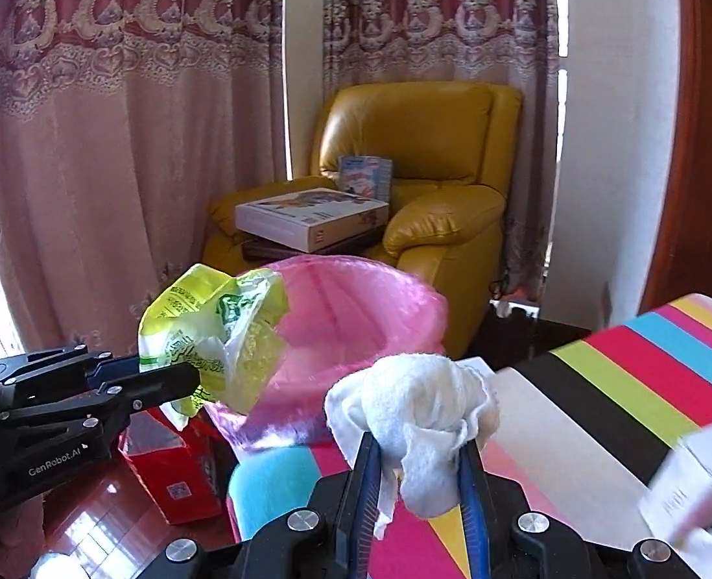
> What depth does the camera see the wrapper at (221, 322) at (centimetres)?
20.7 cm
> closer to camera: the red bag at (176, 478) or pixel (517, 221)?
the red bag at (176, 478)
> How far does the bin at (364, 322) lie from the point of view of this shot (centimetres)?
48.3 cm
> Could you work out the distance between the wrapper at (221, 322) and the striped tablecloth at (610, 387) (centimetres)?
29.1 cm
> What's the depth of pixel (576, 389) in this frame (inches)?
10.9 in
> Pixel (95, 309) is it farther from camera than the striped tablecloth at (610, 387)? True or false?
true
